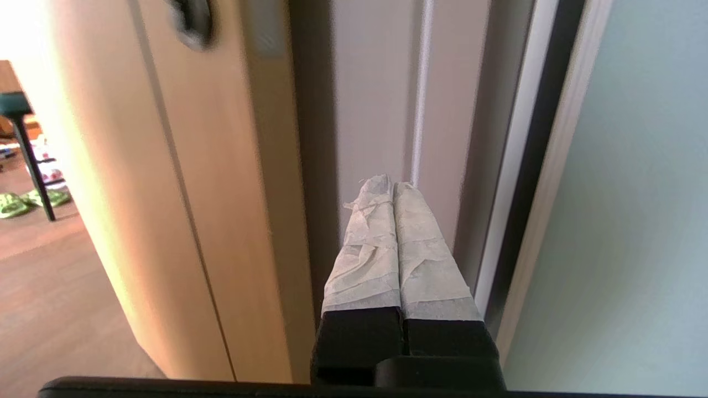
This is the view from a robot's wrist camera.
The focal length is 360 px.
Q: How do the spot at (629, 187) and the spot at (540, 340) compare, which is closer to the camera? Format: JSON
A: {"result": "spot at (629, 187)"}
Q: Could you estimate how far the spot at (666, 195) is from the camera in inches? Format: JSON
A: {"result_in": 9.9}
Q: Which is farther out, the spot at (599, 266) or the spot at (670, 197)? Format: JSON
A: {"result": "spot at (599, 266)"}
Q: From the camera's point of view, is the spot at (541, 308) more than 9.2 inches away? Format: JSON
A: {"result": true}
